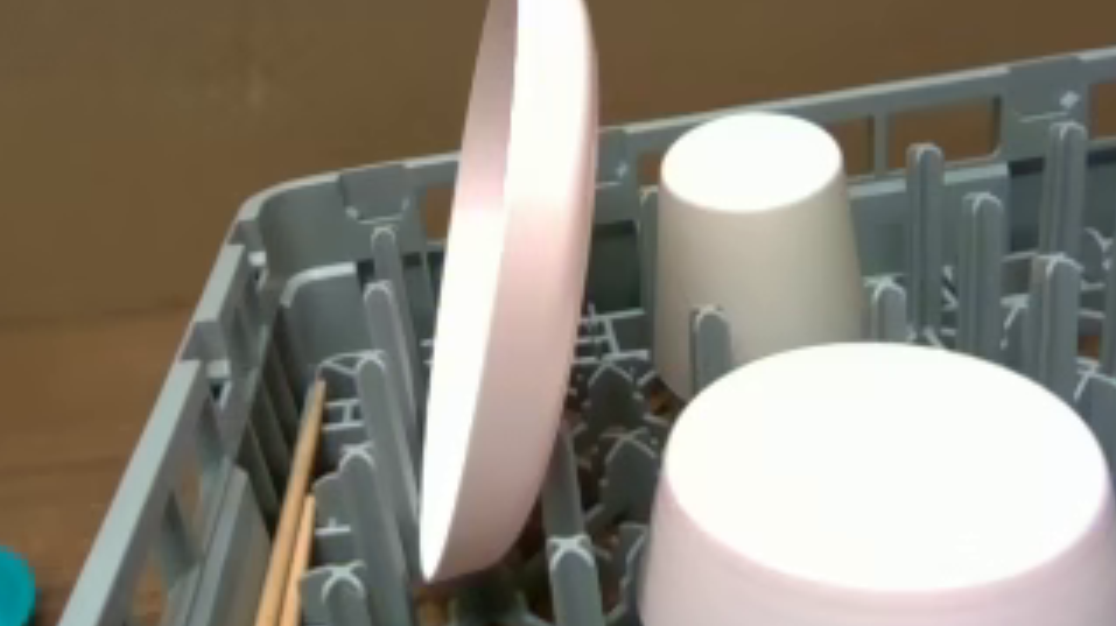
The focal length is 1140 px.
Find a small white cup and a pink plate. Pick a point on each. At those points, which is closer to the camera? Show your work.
Small white cup: at (757, 222), depth ≈ 35.0 cm
Pink plate: at (509, 309), depth ≈ 25.4 cm
Comparison: 25.4 < 35.0
Closer to the camera: pink plate
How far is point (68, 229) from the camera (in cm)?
64.4
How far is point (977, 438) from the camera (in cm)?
26.2
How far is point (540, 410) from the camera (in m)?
0.263
